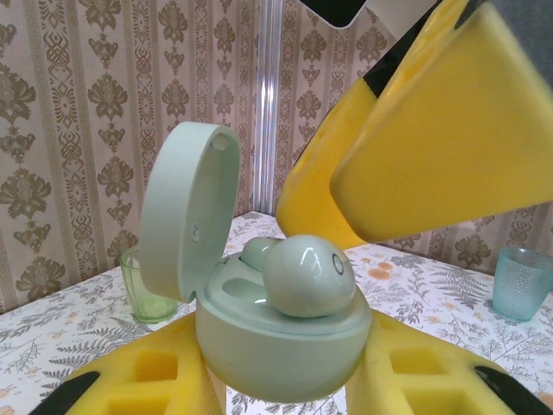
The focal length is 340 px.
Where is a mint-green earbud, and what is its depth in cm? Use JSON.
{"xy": [307, 275], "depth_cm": 6.3}
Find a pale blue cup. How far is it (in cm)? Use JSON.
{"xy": [523, 280], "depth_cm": 49.1}
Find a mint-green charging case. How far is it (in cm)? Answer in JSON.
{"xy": [276, 347], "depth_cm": 6.5}
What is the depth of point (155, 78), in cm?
61.5
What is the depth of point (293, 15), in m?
0.805
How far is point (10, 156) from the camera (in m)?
0.453
